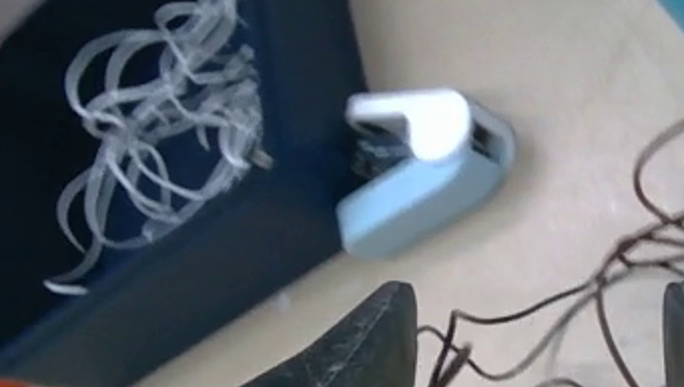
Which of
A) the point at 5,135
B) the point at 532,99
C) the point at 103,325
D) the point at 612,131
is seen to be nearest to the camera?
the point at 612,131

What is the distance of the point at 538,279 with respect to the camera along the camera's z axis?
0.28 meters

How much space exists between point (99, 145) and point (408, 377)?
0.40 metres

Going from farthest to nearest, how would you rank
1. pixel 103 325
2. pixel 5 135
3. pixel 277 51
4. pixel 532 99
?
pixel 5 135 → pixel 103 325 → pixel 277 51 → pixel 532 99

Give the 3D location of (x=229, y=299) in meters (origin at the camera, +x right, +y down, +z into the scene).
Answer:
(-0.042, 0.042, 0.360)

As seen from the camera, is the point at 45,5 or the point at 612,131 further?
the point at 45,5

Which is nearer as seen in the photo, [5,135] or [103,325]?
[103,325]

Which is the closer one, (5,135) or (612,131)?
(612,131)

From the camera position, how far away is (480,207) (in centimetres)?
30.3

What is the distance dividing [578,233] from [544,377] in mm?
47

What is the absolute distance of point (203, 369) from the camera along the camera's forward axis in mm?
381

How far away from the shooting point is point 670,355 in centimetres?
12.7

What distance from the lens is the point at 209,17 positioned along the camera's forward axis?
0.41 m

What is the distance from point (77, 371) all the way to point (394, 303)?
0.941 ft

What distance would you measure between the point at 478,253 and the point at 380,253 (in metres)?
0.04

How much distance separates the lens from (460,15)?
0.34 m

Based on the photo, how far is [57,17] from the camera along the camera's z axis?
0.48m

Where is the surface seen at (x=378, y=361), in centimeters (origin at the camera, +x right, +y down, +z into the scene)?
(0.5, 2.1, 11.2)

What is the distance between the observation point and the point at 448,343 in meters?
0.29

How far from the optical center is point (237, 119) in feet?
1.33

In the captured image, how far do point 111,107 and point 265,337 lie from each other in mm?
131

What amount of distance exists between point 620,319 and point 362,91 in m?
0.15

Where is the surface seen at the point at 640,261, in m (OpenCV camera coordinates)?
(0.089, 0.021, 0.250)
